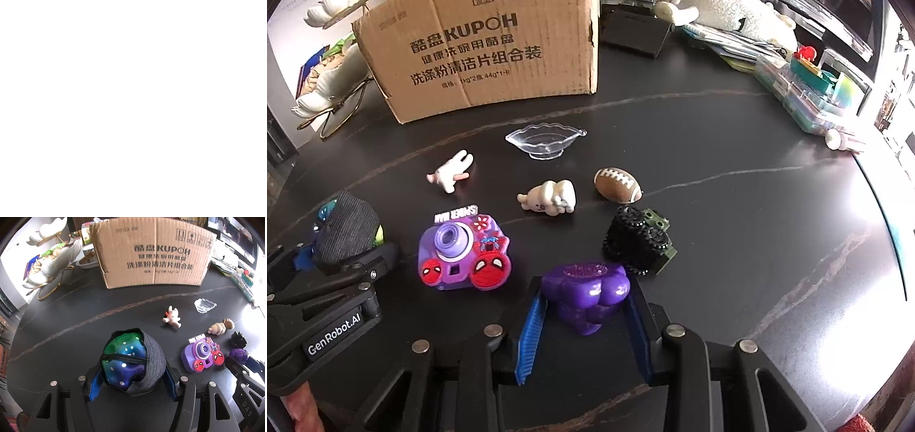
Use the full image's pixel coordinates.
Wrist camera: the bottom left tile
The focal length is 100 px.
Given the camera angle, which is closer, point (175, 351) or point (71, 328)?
point (175, 351)

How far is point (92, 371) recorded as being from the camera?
82 millimetres

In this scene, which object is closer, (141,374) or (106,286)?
(141,374)

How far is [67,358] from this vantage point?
146mm

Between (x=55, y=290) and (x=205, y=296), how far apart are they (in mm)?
460

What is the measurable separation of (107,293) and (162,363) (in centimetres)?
18.8

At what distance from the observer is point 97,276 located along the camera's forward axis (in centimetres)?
25.6

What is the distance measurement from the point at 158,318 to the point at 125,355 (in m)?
0.112

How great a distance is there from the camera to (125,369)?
7.0 centimetres

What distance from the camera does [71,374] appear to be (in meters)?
0.132

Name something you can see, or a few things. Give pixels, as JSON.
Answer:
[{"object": "gold stand", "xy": [55, 259]}]

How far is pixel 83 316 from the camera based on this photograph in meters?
0.184

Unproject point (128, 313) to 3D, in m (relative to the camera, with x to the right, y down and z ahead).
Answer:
(-0.007, -0.033, 0.177)

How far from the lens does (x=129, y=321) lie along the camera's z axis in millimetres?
169

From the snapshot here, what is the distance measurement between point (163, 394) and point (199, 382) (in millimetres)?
57

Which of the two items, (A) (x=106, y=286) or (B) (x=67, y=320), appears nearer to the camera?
(B) (x=67, y=320)

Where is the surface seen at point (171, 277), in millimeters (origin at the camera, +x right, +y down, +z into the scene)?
(82, -117, 186)

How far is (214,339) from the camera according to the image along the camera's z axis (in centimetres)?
13.8
